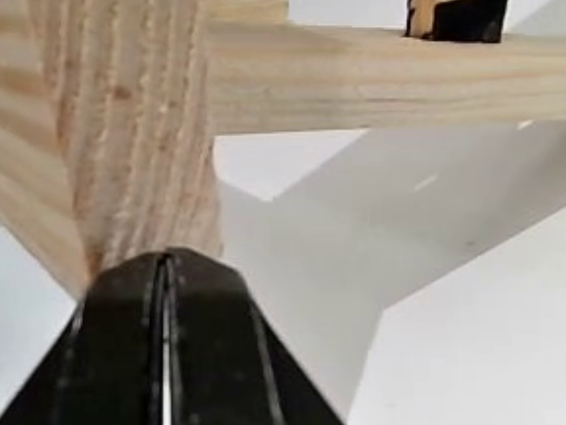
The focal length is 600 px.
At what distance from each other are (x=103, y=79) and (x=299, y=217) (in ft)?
0.634

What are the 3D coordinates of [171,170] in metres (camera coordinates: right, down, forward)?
(-0.019, -0.007, 0.101)

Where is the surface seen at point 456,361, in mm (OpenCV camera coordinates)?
(56, 50, 214)

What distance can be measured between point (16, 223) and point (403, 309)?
0.509ft

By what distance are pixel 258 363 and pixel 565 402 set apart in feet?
0.510

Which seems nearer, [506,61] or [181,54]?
[181,54]

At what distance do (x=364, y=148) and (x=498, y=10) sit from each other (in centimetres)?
11.4

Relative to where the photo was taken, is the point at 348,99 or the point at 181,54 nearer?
the point at 181,54

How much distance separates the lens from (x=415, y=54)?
0.164 metres

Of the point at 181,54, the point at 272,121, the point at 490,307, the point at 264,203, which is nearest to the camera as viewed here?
the point at 181,54

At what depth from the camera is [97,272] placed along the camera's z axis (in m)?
0.098

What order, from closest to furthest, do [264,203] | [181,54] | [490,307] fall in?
1. [181,54]
2. [490,307]
3. [264,203]

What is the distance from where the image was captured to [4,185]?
11.4 cm

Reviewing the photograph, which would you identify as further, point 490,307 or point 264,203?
point 264,203

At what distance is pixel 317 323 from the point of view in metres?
0.239

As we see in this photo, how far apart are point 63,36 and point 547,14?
10.78 inches

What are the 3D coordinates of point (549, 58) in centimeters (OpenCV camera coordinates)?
(7.3, -4.3, 18.8)

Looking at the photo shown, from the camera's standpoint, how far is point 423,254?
0.244 metres

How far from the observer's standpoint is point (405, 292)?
0.236 meters

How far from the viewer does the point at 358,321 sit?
0.235m

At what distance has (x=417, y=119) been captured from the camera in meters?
0.169

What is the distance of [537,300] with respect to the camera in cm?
21.9
